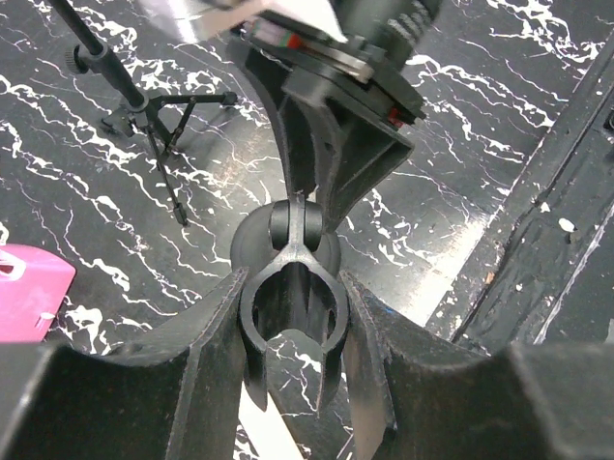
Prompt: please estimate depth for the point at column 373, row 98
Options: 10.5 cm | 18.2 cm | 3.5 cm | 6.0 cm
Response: 18.2 cm

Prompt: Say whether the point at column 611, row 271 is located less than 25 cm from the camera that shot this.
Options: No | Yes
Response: No

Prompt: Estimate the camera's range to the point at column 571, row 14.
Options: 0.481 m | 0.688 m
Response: 0.481 m

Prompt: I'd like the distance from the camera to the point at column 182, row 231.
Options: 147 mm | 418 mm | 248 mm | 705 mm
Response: 418 mm

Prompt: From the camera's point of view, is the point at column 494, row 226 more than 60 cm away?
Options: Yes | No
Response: No

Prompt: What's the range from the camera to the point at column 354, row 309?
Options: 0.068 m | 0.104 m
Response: 0.104 m

